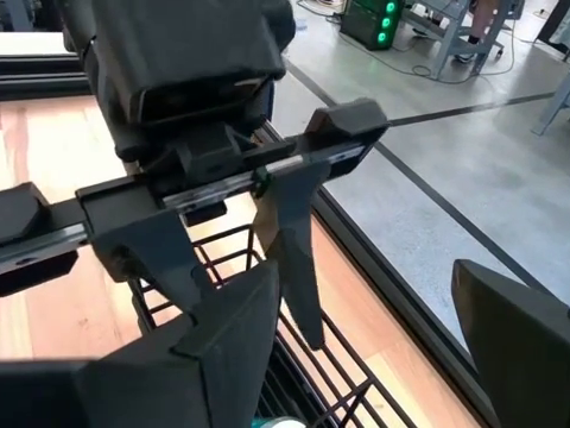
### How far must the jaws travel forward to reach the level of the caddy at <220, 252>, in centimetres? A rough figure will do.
20

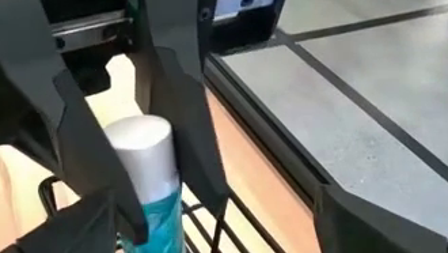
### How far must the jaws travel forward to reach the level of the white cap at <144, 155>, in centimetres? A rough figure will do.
2

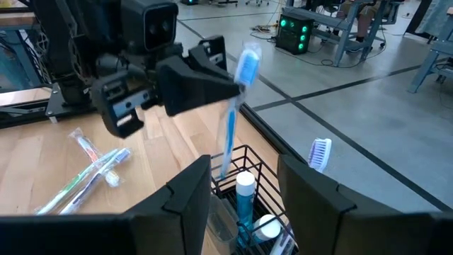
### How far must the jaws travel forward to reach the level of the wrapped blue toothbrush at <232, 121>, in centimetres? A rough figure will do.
13

